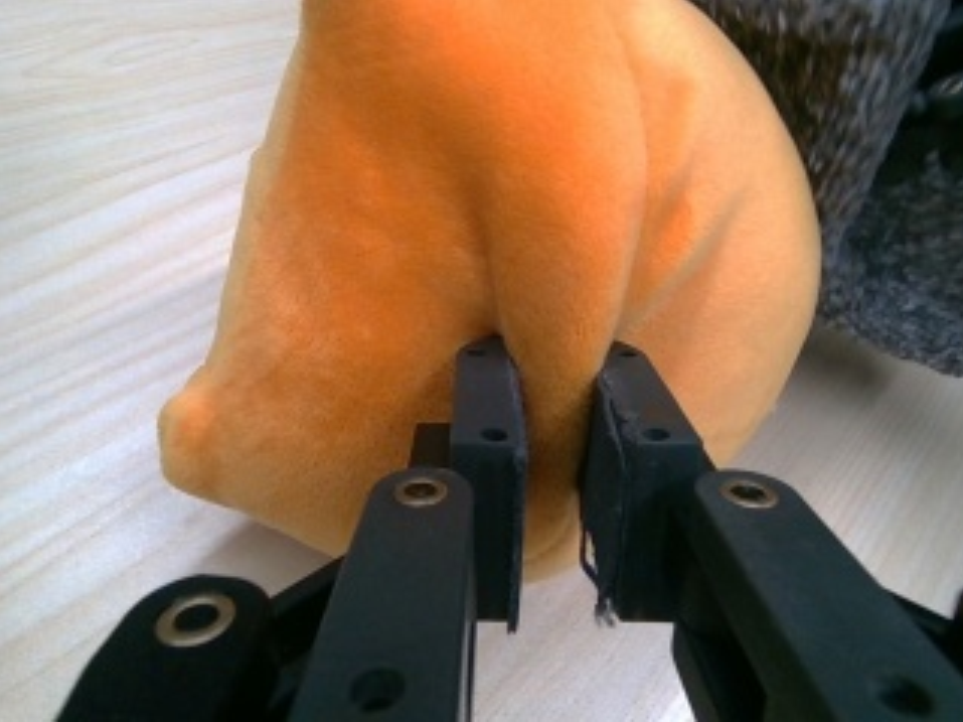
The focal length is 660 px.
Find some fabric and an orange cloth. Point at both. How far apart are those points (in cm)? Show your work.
Fabric: pixel (559, 373), depth ≈ 9.4 cm
Orange cloth: pixel (484, 225), depth ≈ 9.3 cm
Difference across the image ≈ 2.4 cm
Depth difference = 9.4 - 9.3 = 0.1 cm
Distance = √(difference across the image² + depth difference²) = √(2.4² + 0.1²) = 2.4 cm
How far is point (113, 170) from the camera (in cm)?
20.8
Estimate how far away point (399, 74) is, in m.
0.088
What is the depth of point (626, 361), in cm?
9.8
